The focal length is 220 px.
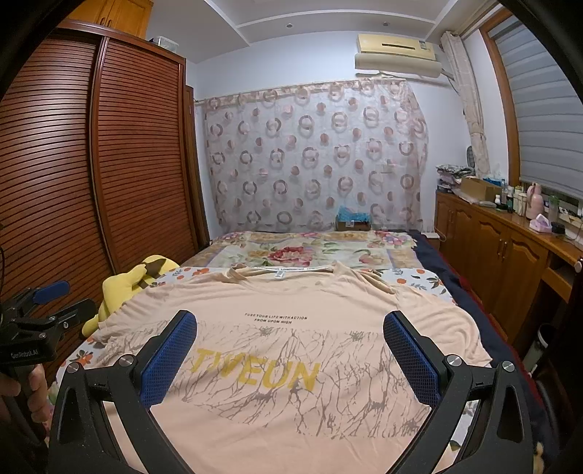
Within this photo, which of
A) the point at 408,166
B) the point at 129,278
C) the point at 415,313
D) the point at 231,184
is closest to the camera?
the point at 415,313

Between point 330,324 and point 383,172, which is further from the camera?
point 383,172

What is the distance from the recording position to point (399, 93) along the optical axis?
1.591 metres

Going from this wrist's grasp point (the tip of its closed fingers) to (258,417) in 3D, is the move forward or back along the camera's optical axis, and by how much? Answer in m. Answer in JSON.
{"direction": "forward", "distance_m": 0.066}

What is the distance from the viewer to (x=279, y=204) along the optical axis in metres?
2.226

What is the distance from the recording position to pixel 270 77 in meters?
1.777

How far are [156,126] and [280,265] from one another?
3.454 feet

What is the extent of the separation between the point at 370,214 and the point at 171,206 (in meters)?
1.706

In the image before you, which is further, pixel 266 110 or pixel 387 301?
pixel 266 110

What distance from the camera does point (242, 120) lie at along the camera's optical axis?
197.3cm

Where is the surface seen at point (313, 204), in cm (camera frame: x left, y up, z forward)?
(-21.6, 41.9, 216.4)

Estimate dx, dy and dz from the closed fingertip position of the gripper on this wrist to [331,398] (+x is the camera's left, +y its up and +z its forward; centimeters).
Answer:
(-4.4, -13.5, 8.3)

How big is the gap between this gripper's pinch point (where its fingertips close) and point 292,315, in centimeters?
25.0

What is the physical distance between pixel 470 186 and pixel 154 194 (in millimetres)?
2181

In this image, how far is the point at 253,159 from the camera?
2.111 metres

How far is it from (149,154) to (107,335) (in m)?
1.031

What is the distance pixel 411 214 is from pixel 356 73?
58.32 inches

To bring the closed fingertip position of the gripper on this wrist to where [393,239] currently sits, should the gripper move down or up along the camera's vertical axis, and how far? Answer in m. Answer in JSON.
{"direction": "up", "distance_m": 0.086}

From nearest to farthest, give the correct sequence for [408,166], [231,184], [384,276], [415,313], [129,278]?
[415,313] → [384,276] → [129,278] → [408,166] → [231,184]

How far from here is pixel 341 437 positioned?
0.163 meters

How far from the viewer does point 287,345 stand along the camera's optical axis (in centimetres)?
30.3

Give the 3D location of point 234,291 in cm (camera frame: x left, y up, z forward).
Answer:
(11.6, -9.1, 44.6)

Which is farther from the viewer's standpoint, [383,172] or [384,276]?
[383,172]

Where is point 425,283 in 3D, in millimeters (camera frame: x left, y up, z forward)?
(-279, -75, 410)

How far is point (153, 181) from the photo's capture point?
40.82 inches

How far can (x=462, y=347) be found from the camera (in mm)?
231

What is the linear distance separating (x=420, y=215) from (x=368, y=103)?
119.4cm
